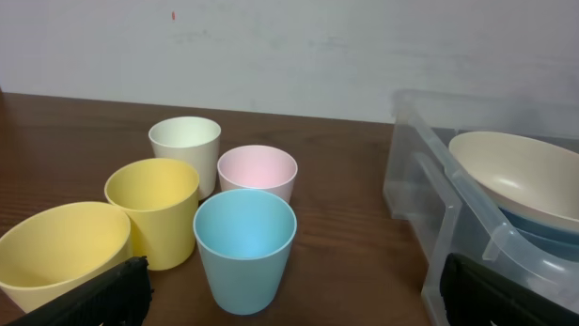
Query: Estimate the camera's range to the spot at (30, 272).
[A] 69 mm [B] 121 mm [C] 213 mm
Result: C
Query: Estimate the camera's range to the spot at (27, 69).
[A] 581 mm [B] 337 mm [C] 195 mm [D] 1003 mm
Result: A
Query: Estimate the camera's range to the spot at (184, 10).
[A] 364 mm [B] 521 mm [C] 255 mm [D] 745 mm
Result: B
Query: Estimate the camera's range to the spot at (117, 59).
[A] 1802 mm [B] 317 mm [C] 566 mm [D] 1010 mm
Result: C
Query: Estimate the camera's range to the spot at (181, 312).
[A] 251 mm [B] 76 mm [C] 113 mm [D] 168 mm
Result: A
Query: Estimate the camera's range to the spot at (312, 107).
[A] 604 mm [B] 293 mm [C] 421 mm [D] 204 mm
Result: A
